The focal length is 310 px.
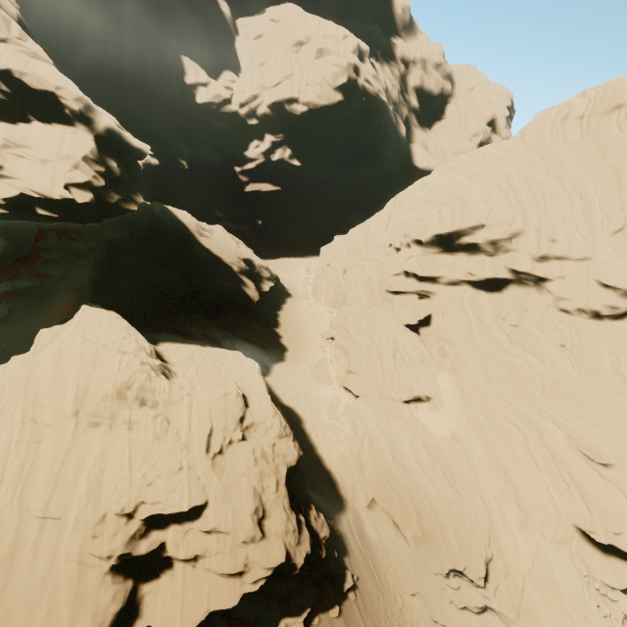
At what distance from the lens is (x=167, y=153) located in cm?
5231

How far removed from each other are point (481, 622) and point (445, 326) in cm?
2318

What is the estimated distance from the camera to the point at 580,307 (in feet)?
94.3

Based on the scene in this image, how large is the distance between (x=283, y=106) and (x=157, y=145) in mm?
23232

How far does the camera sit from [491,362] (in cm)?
2970

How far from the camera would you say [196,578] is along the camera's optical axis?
13.7 meters

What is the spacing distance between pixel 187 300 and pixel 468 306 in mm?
30059

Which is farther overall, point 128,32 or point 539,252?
point 128,32

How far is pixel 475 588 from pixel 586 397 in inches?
675

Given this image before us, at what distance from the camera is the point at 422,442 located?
25.1 metres

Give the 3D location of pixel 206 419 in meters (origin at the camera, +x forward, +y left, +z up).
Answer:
(17.31, 5.92, -5.87)

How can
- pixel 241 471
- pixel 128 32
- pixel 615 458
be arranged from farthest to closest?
pixel 128 32, pixel 615 458, pixel 241 471

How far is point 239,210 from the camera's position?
60.6 m

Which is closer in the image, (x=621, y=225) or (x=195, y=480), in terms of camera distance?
(x=195, y=480)

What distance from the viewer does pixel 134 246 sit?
31.9 m

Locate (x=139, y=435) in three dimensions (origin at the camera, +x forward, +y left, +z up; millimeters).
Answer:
(15258, 8463, -5936)

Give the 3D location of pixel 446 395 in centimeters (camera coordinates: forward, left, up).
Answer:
(2875, -1217, -750)

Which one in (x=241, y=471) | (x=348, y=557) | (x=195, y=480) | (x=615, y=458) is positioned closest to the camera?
(x=195, y=480)

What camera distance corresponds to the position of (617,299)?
89.2 ft

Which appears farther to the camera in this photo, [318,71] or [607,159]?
[318,71]

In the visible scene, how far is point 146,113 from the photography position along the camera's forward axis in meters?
51.0

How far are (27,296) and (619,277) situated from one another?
181 feet

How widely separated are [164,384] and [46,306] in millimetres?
24005
